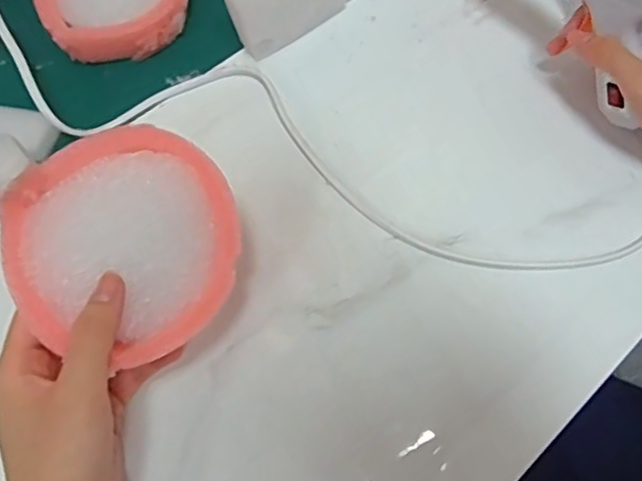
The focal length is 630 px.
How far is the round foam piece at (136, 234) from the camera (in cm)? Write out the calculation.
Opposite edges: (117, 127), (115, 372)
Physical size ≈ 11.6 cm
Size in the image = √((117 − 115)² + (372 − 127)²) = 245 px
Depth = focal length × physical size ÷ size in the image = 630 × 11.6 ÷ 245 = 29.8 cm
